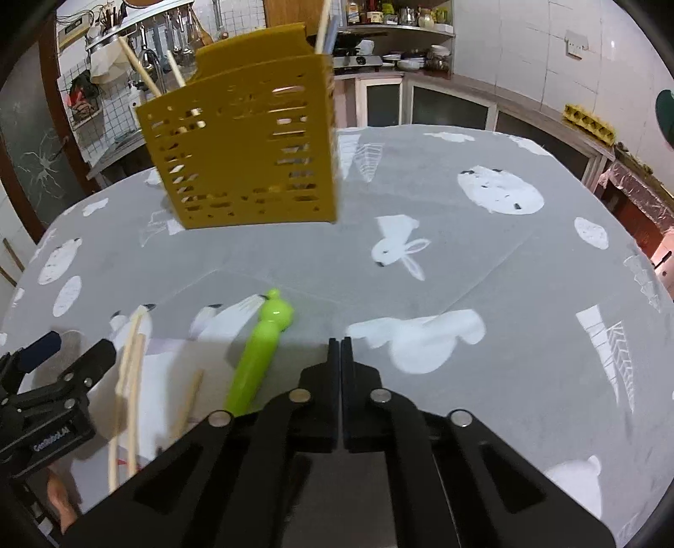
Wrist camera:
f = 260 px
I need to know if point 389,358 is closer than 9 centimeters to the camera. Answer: Nope.
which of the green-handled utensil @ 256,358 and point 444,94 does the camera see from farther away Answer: It would be point 444,94.
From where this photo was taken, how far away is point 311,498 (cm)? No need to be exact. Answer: About 8 centimeters from the camera.
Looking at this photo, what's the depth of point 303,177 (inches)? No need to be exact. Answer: Approximately 7 inches.
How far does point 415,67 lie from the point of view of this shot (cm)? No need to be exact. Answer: It's roughly 110 centimeters from the lens.
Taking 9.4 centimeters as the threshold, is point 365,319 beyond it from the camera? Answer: Yep.
